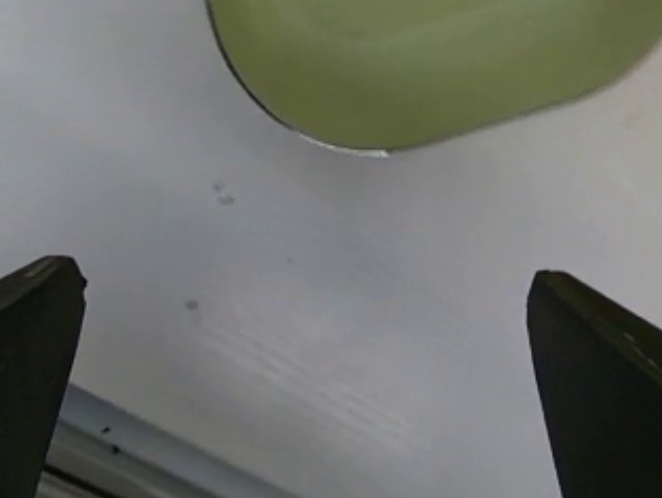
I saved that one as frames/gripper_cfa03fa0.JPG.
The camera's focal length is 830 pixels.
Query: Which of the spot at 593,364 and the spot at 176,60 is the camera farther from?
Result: The spot at 176,60.
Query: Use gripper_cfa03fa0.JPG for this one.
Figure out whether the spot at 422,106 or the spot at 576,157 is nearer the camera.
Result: The spot at 422,106.
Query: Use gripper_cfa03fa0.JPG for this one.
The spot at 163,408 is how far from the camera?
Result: 289 mm.
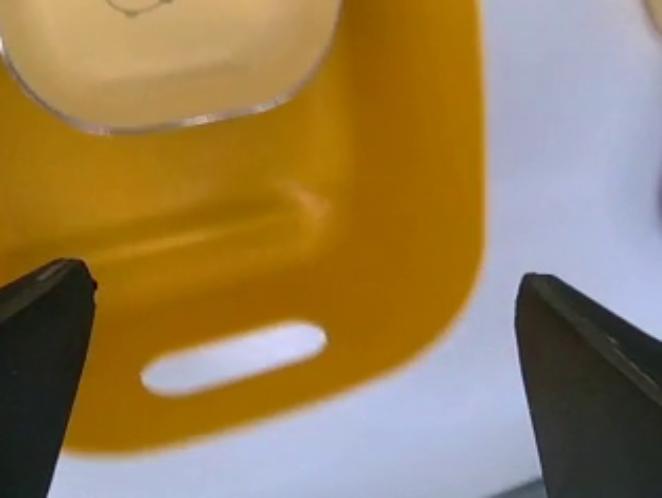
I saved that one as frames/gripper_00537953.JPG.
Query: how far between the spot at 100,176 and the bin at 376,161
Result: 132 mm.
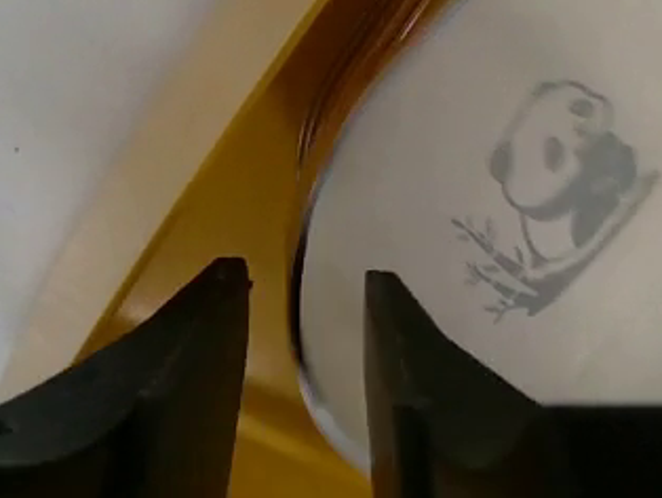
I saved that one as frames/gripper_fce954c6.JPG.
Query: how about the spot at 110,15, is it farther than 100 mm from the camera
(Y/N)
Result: Y.
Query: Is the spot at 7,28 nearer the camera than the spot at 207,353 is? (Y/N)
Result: N.
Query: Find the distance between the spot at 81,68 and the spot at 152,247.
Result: 51 mm.
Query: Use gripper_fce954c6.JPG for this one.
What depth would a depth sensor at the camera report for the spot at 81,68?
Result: 212 mm.
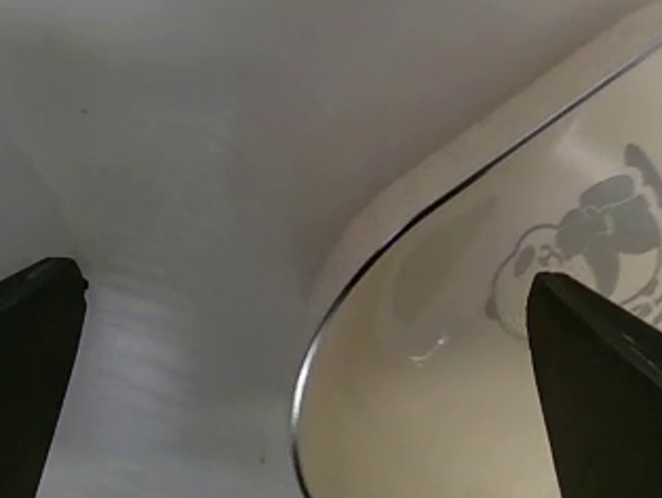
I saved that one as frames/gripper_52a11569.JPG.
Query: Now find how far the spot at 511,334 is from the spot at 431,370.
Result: 20 mm.
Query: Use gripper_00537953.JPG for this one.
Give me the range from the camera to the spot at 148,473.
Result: 441 mm.
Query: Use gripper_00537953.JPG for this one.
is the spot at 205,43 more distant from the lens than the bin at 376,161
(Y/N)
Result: N.
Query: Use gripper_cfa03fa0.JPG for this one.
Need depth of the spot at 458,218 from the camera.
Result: 283 mm.
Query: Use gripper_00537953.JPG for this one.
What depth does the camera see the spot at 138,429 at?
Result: 318 mm.
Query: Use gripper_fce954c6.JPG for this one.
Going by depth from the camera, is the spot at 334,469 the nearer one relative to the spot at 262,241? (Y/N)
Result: N.
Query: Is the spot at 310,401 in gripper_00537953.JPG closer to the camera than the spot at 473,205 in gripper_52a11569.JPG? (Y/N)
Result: N.
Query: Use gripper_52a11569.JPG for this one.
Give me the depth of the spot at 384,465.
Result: 194 mm.
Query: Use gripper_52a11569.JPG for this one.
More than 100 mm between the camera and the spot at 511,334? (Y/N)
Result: Y.
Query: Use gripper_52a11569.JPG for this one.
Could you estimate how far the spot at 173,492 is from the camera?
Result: 185 mm.
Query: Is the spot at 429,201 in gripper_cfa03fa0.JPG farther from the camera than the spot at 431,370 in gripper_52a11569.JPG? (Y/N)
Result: Y.
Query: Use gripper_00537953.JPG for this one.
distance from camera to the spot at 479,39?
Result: 321 mm.
